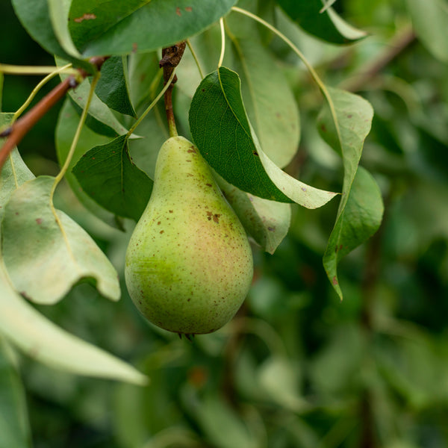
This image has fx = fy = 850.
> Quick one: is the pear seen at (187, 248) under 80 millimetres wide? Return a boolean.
true
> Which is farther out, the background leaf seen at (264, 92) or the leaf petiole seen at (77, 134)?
the background leaf
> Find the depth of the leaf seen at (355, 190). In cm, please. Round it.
40 centimetres
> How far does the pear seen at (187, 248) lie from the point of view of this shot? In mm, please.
350 millimetres
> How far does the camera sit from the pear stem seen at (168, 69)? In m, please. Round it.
0.38 metres
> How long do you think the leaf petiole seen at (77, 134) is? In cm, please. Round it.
6 centimetres
